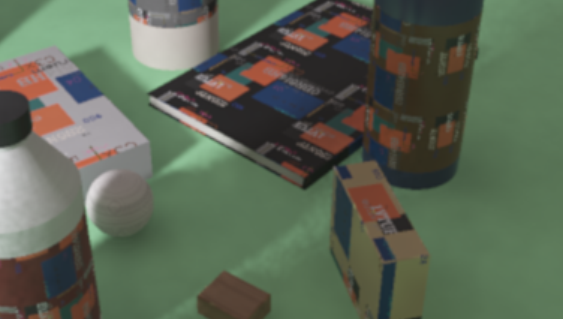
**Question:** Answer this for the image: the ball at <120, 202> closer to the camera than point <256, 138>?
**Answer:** yes

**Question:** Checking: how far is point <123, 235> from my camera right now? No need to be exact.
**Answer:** 21 inches

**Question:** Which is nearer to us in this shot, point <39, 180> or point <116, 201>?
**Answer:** point <39, 180>

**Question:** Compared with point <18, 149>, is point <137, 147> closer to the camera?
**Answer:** no

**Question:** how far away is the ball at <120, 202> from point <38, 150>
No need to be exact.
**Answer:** 5 inches

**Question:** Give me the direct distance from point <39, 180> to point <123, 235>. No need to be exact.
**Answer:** 6 inches

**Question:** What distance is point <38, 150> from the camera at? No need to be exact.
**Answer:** 16 inches

